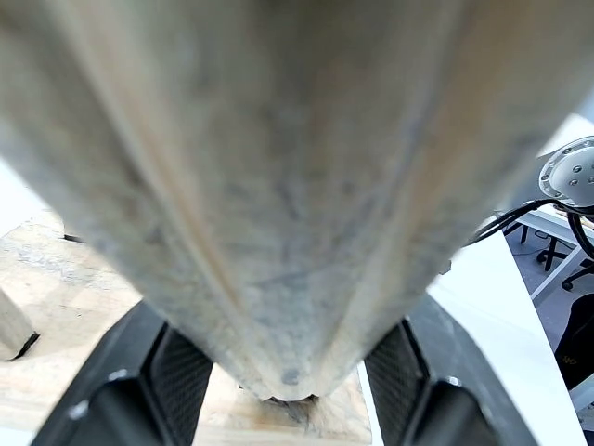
1. From the viewpoint of this shot, is the surface at (206,69) under 0.07 m away? Answer yes or no.
yes
2. Range to the surface at (277,161), in metres? Tell me briefly.
About 0.034 m from the camera.
3. Tell me whether the surface at (42,301) is closer to the camera than the surface at (71,41). Answer yes or no.
no
4. What distance separates the surface at (313,100) from the camera, in metres? Answer in a sentence.
It's roughly 0.031 m from the lens.
5. The surface at (128,190) — depth, in metres? Answer in a sentence.
Its depth is about 0.038 m.
